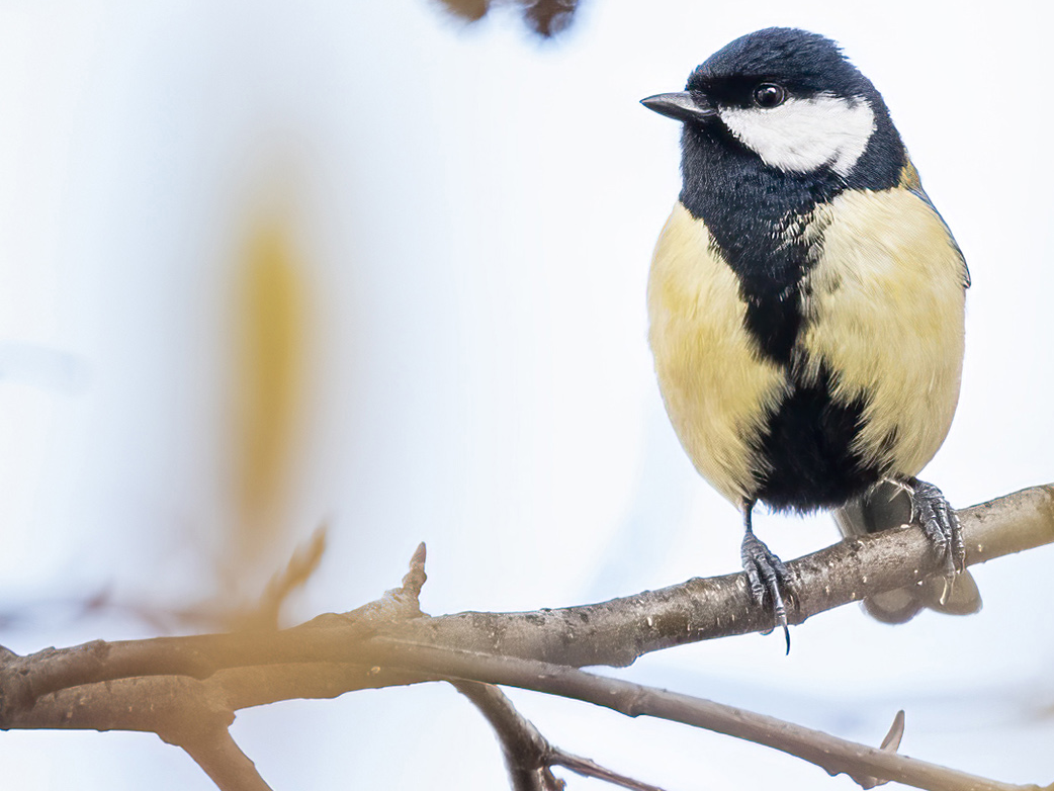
The great tit bird sits 341 millimeters from the camera.
The spot at x=787, y=474 sits 370 millimeters from the camera.
The spot at x=843, y=220 sits 348 millimeters from the camera.
The spot at x=719, y=430 sits 358 millimeters from the camera.
The spot at x=787, y=254 sits 344 millimeters from the camera.
